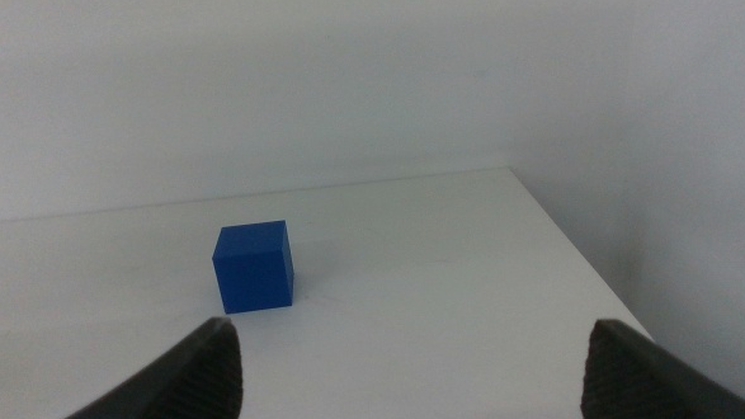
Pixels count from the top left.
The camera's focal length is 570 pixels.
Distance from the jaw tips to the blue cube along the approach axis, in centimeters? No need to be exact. 29 cm.
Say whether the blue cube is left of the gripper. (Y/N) Y.
